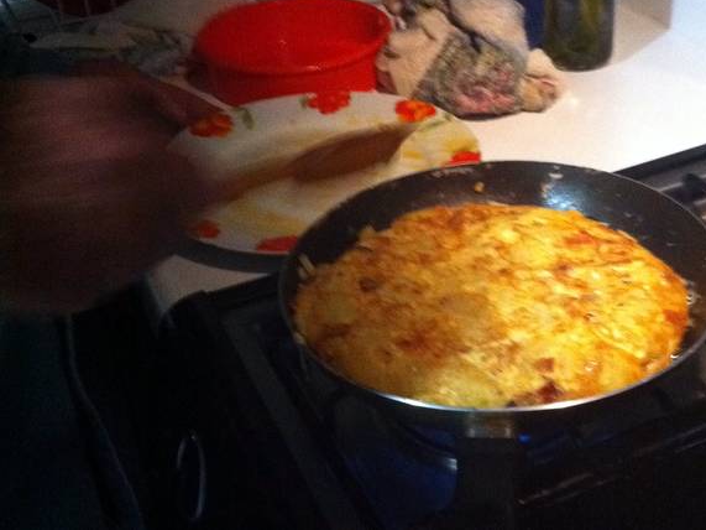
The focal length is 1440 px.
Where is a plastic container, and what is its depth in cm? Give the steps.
Location: (291, 48)
Edge pixels: (199, 58), (387, 34)
Span in the image = sqrt((387 - 199)**2 + (58 - 34)**2) = 190 px
True span ~ 16.5 cm
Depth = focal length * true span / span in the image = 1440 * 16.5 / 190 = 125.1 cm
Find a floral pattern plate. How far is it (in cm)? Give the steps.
Location: (312, 199)
Edge pixels: (191, 227), (460, 120)
Span in the image = sqrt((460 - 191)**2 + (227 - 120)**2) = 289 px
True span ~ 22.4 cm
Depth = focal length * true span / span in the image = 1440 * 22.4 / 289 = 111.6 cm
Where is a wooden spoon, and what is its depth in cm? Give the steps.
Location: (323, 159)
Edge pixels: (221, 186), (417, 126)
Span in the image = sqrt((417 - 221)**2 + (186 - 126)**2) = 205 px
True span ~ 15.0 cm
Depth = focal length * true span / span in the image = 1440 * 15.0 / 205 = 105.4 cm
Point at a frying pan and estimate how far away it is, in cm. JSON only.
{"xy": [535, 191], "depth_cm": 104.8}
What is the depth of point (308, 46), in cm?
128.1
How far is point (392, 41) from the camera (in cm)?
121.8
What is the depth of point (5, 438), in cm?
108.3
